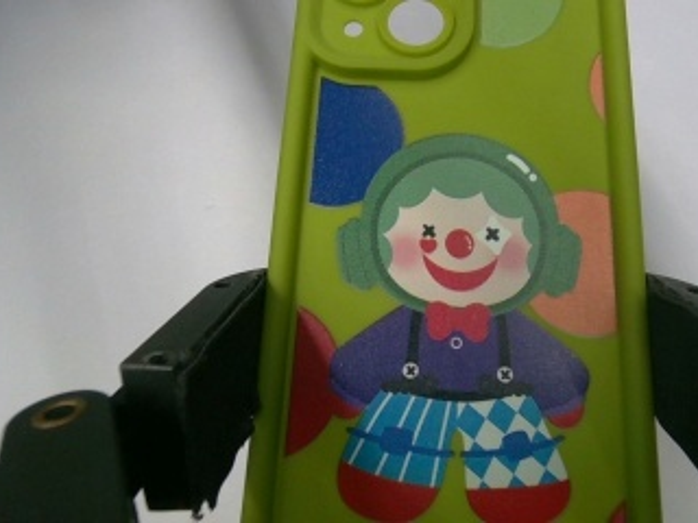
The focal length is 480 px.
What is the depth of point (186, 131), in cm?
20.3
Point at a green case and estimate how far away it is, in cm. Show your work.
Pixel: (456, 380)
Edge pixels: (271, 261), (642, 261)
Size in pixels = 642 − 271 = 371 px
Physical size ≈ 6.6 cm
Depth = focal length × physical size / size in pixels = 480 × 6.6 / 371 = 8.5 cm
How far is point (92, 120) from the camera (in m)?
0.207
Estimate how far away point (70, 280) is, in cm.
18.3
